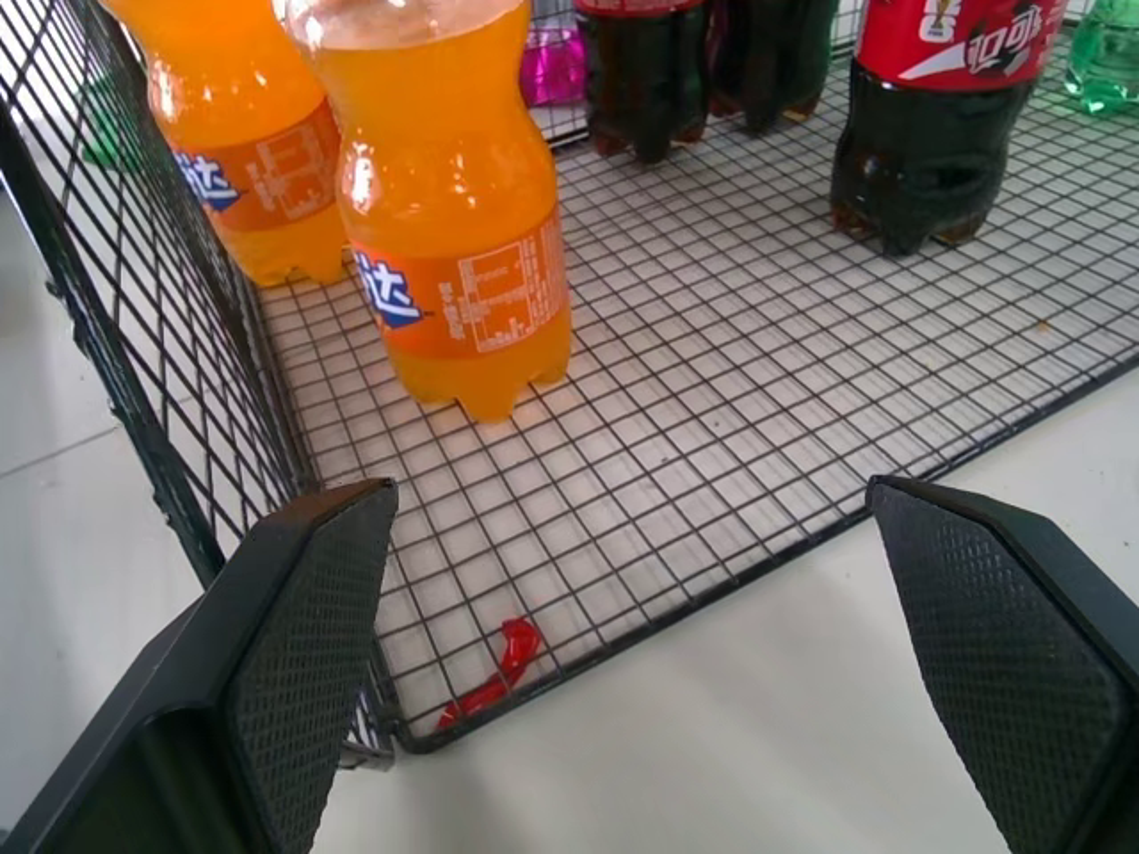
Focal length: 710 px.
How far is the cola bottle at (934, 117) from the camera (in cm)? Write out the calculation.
Physical span: about 5.4 cm
Endpoints: (852, 98), (1010, 135)
Span in pixels = sqrt((1010 - 852)^2 + (135 - 98)^2) = 162 px
Distance from the camera = focal length * physical span / span in pixels = 710 * 5.4 / 162 = 23.7 cm
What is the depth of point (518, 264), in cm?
19.4
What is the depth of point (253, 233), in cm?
27.4
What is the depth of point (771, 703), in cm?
15.8
